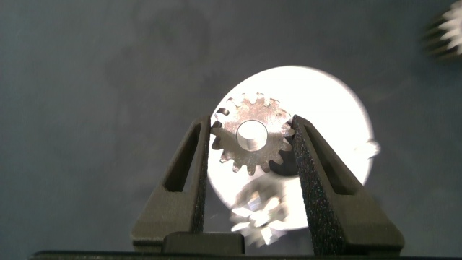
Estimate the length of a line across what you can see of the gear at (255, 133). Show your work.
Real size ≈ 3.8 cm
Edge pixels: (216, 136), (293, 132)
Size in pixels = √((293 - 216)² + (136 - 132)²) = 77 px
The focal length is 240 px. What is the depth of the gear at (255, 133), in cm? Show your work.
Distance = focal length × real size / size in pixels = 240 × 3.8 / 77 = 11.8 cm
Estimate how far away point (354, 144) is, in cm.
18.8
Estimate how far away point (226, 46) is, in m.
0.205
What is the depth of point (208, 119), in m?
0.113
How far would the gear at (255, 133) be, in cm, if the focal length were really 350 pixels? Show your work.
Distance = focal length × real size / size in pixels = 350 × 3.8 / 77 = 17.3 cm
